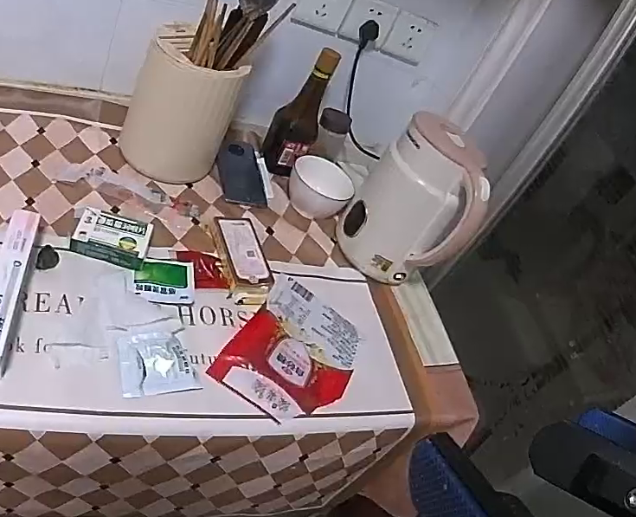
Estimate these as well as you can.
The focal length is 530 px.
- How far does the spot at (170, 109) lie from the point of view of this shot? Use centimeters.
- Its depth is about 70.3 cm.
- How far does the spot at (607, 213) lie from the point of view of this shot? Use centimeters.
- Its depth is about 77.4 cm.
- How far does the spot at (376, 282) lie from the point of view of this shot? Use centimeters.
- Its depth is about 86.3 cm.
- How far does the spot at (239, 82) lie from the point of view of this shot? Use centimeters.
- Its depth is about 71.1 cm.
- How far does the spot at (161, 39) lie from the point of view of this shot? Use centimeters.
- Its depth is about 67.0 cm.
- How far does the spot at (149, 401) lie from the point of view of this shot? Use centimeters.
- Its depth is about 53.6 cm.
